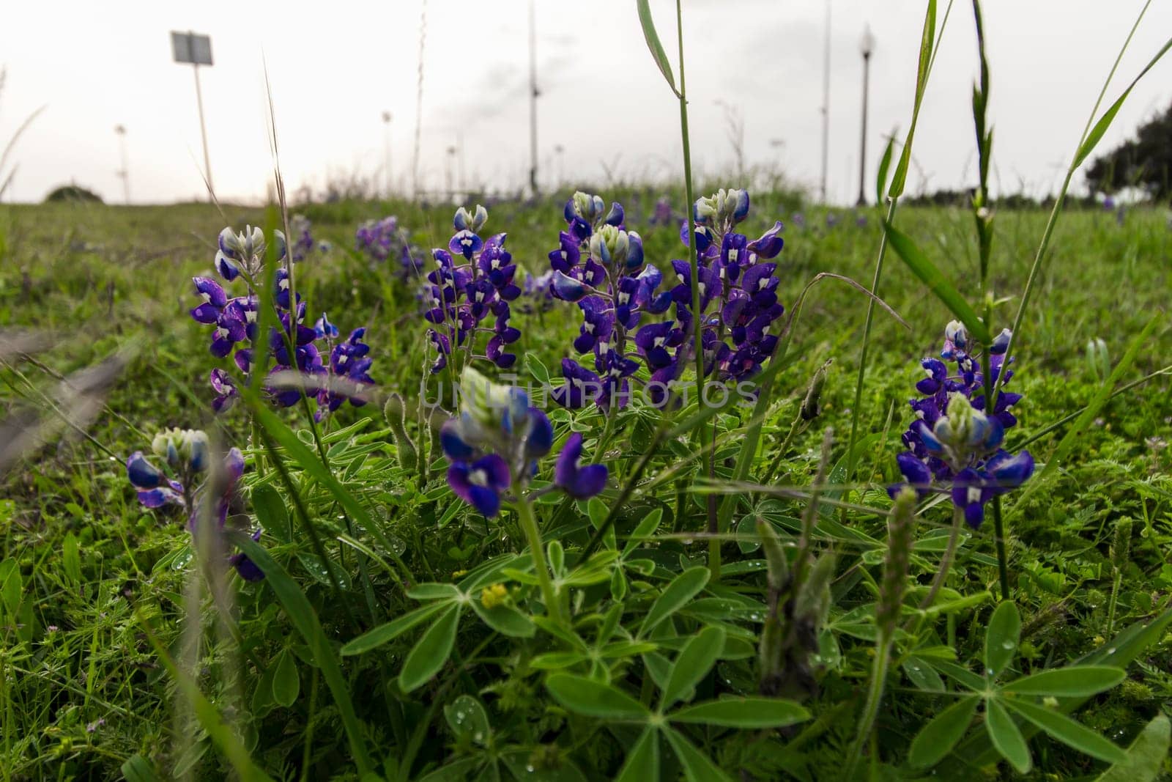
Q1. How far is the bluebonnet flower at 603,298 from where the picture was taken? [inches] Digits only.
A1. 16.1

Q2. Depth comparison between the green stem at 865,348 and the green leaf at 312,639: which is farther?
A2. green stem

Q3. Please determine how far apart the green leaf at 312,639 and the spot at 9,621 are. [inches] Digits only.
A3. 8.4

Q4. How far does the camera sit from the spot at 931,393? [inches] Digits only.
A4. 16.4

Q5. What is the depth value of the spot at 423,539? [inches] Digits only.
A5. 15.9

